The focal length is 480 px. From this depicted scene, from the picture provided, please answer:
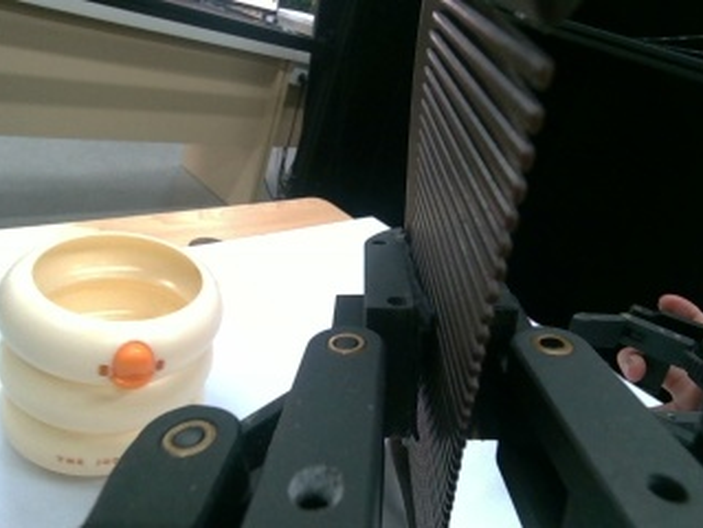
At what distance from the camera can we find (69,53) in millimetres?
1350

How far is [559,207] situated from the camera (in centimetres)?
115.4

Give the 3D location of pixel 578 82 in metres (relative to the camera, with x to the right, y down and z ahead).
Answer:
(0.527, -0.420, 1.076)

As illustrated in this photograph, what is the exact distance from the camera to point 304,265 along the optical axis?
1.677 ft

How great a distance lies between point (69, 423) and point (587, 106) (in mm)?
1167

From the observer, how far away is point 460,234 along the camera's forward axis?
7.2 centimetres

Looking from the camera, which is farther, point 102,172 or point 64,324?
point 102,172

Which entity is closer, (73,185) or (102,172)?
(73,185)

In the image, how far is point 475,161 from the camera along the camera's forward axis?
65 millimetres

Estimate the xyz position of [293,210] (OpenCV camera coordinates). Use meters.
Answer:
(-0.080, -0.075, 0.668)

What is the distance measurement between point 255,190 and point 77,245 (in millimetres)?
1791

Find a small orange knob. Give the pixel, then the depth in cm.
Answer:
[132,364], 21.2 cm

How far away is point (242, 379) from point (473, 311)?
0.305 m

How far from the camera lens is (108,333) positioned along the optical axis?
21.1 centimetres

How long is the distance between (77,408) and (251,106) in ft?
5.783

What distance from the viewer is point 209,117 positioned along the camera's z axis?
1.748m

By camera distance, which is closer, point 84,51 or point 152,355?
point 152,355

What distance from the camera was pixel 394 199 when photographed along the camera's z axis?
1.520 metres
